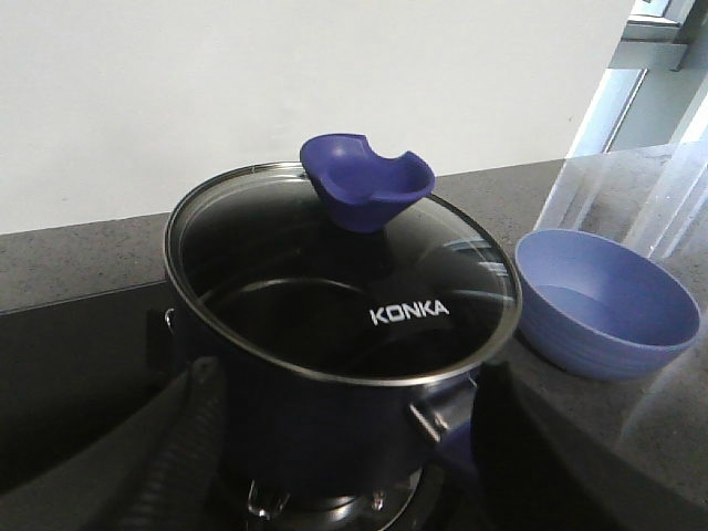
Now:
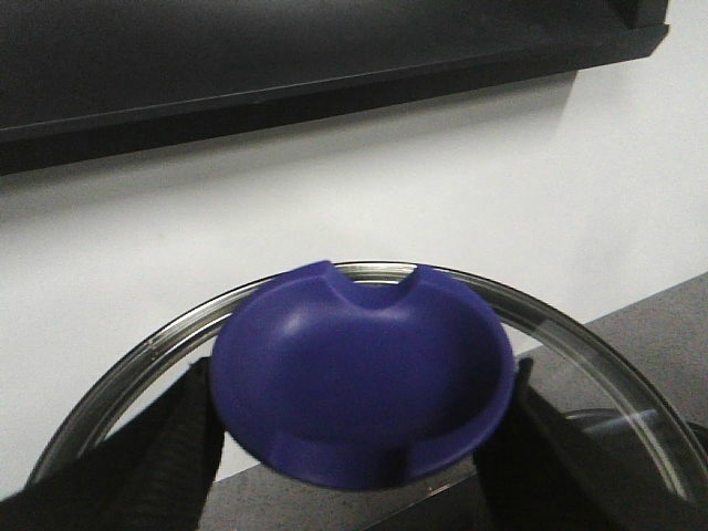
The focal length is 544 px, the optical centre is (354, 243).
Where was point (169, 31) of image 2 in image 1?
out of view
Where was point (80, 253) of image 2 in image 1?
out of view
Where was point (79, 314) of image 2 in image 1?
out of view
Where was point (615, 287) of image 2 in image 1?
[424, 153]
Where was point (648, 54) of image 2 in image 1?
out of view
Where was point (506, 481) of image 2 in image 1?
on the gripper
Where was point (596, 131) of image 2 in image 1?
out of view
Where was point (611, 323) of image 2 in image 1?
hidden
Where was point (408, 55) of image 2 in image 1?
out of view
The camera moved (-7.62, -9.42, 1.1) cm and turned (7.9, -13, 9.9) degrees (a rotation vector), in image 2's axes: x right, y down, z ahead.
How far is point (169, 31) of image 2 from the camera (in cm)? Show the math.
In image 1: out of view, so can't triangulate
Estimated depth ≈ 28.4 cm
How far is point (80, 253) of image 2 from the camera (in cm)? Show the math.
In image 1: out of view, so can't triangulate
Estimated depth ≈ 33.9 cm
